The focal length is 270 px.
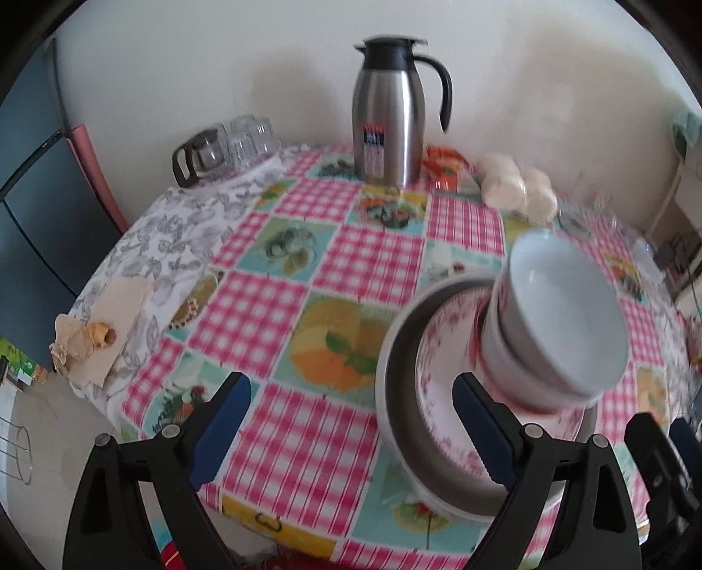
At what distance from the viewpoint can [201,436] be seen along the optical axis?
66mm

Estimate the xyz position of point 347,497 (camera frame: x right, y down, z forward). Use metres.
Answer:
(-0.002, 0.168, 0.187)

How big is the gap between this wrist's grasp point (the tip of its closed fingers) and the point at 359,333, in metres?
0.157

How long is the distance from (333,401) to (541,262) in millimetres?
214

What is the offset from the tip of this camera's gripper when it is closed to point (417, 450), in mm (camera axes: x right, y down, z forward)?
(48, 70, 35)

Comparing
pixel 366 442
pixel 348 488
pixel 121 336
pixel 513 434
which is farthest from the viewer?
pixel 121 336

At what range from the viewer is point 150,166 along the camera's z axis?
2.497 ft

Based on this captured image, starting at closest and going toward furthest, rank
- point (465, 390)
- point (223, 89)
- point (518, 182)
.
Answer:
1. point (465, 390)
2. point (518, 182)
3. point (223, 89)

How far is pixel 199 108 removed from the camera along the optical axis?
21.67 inches

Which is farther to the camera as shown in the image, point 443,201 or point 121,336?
point 443,201

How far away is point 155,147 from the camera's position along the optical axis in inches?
27.00

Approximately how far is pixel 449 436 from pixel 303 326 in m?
0.189

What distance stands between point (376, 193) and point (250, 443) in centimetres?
41.3

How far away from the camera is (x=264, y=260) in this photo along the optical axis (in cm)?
35.6

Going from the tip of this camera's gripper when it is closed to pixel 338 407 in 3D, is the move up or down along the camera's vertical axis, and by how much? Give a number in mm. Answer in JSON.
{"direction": "down", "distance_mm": 66}

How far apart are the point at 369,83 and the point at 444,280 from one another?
0.328 m

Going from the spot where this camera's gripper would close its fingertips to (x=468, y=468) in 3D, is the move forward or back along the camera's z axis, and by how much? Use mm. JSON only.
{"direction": "forward", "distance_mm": 22}

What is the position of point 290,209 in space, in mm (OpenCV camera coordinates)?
(-98, -152, 417)

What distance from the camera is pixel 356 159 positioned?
17.37 inches

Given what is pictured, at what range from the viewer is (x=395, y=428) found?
0.564ft

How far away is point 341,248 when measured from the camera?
36.1 cm

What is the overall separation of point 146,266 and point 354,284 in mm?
371

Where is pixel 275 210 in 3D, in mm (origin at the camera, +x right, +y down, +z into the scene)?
(-124, -151, 417)

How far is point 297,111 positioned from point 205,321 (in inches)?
21.70

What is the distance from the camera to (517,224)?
0.378m

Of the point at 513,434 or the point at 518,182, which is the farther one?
the point at 518,182

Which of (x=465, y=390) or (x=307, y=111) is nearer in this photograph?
(x=465, y=390)
